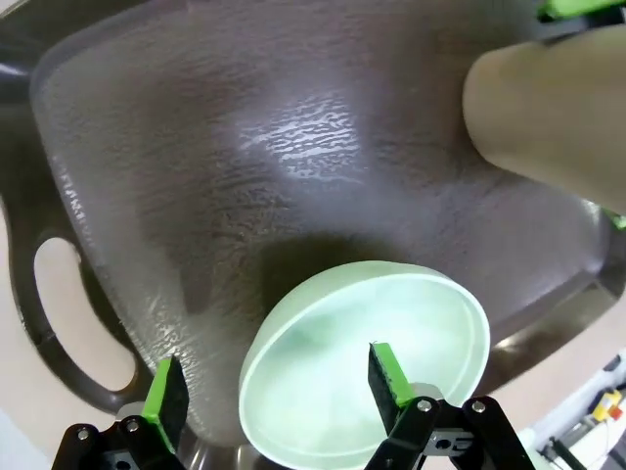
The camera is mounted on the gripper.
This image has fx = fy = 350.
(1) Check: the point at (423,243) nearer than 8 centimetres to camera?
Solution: no
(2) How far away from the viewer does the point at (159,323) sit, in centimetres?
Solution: 16.6 centimetres from the camera.
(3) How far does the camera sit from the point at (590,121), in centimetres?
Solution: Its depth is about 8.7 centimetres.
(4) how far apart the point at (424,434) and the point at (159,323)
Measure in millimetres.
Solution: I'd say 134 millimetres.
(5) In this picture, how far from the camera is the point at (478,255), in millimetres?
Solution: Maybe 188 millimetres.
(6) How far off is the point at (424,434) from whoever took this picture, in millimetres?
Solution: The point at (424,434) sits about 84 millimetres away.
